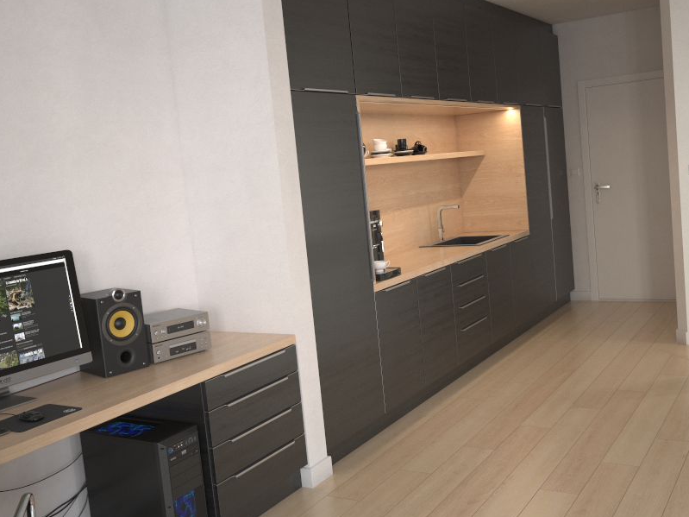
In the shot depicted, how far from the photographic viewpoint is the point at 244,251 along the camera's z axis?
3.73m

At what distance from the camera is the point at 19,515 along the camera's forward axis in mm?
2071

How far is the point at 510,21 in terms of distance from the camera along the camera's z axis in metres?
6.14

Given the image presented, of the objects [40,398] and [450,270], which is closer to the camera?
[40,398]

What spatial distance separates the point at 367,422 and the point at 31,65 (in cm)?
241

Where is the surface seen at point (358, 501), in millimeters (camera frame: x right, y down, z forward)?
(64, 1103, 3502)

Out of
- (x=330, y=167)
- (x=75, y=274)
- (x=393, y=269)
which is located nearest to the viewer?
(x=75, y=274)

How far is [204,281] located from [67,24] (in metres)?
1.36

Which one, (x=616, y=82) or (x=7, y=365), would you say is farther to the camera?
(x=616, y=82)

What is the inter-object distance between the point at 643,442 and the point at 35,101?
10.7ft

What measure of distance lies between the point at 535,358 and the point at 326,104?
271cm

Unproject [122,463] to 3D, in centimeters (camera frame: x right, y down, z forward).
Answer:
(-89, 82, 312)

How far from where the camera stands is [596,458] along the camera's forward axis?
145 inches

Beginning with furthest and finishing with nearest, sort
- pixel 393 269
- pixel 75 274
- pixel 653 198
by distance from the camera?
pixel 653 198 > pixel 393 269 > pixel 75 274

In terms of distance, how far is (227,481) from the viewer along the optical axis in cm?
323

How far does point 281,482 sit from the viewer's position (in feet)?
11.8

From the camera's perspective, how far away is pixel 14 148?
310 centimetres

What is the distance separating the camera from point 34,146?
10.4ft

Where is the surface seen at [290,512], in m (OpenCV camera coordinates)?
(-0.24, 1.14, 3.48)

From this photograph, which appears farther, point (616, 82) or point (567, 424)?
point (616, 82)

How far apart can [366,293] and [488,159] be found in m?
2.78

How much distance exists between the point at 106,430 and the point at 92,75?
153 cm

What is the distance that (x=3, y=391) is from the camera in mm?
3014
